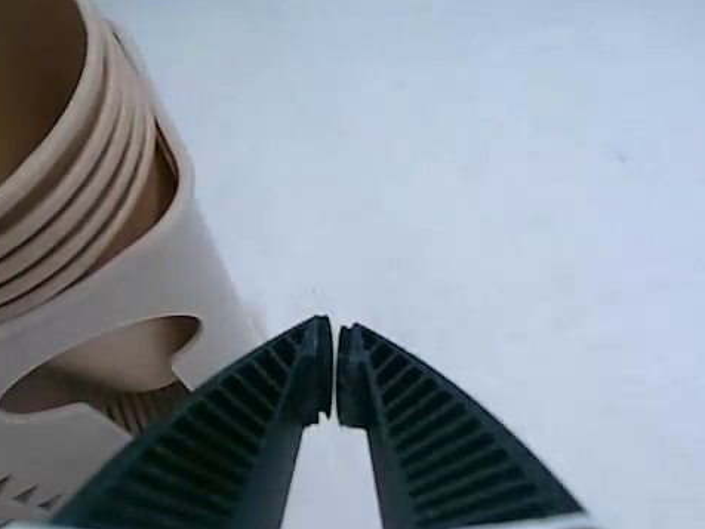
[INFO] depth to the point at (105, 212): 5.0 in
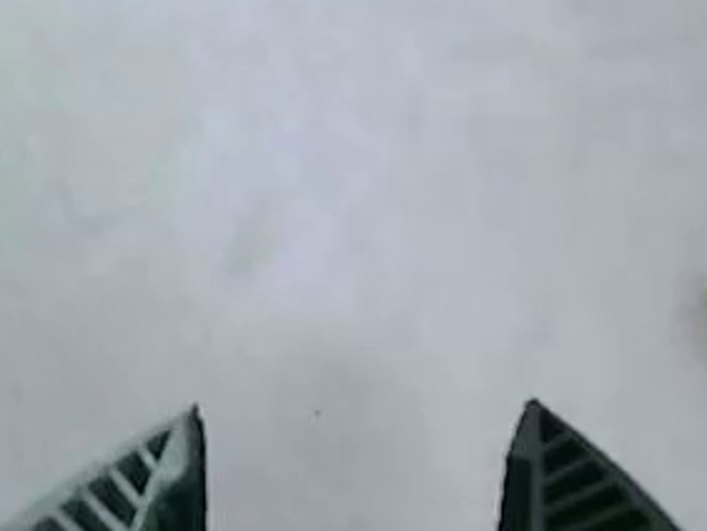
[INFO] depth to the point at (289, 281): 7.3 in
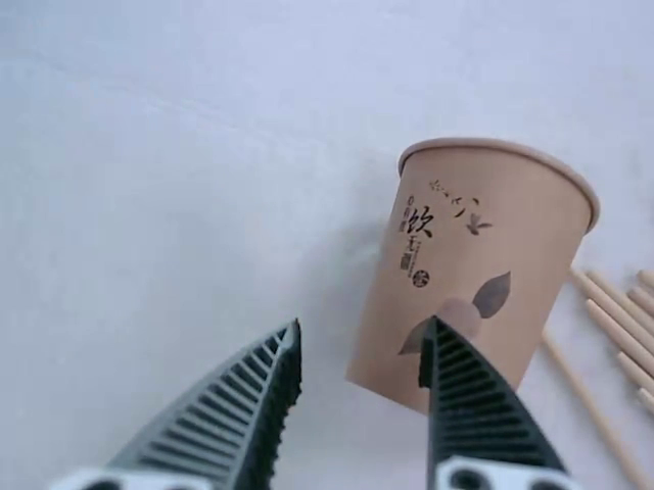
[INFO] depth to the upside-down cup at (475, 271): 5.5 in
